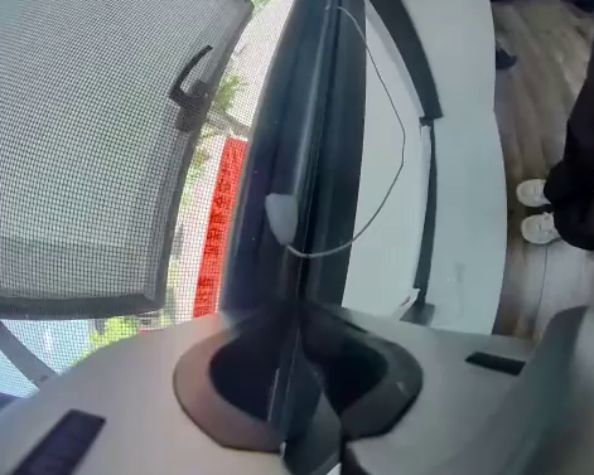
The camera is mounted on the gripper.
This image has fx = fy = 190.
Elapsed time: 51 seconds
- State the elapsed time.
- 51 seconds
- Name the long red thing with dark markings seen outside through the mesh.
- a banner
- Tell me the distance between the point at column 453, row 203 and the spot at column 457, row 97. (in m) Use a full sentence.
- The point at column 453, row 203 and the spot at column 457, row 97 are 0.501 m apart.
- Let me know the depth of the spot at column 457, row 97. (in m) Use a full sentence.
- The spot at column 457, row 97 sits 0.559 m from the camera.
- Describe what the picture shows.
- A gripper is positioned at a dark window frame with a mesh screen and a looped thin cord, while a person in white shoes stands on a wood-look floor to the right.
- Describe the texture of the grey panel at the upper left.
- a fine mesh grid
